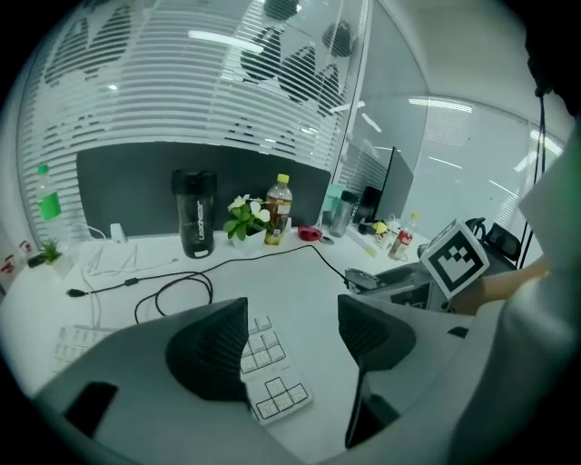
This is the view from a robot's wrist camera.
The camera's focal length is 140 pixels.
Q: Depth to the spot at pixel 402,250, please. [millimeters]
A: 472 millimeters
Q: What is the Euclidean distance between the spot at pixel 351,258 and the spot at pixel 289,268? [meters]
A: 0.243 meters
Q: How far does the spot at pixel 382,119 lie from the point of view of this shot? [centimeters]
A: 56.9 centimeters
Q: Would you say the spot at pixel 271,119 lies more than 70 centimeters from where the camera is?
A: no
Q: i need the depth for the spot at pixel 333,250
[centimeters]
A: 47.4 centimeters
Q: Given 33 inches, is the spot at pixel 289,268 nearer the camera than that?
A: yes
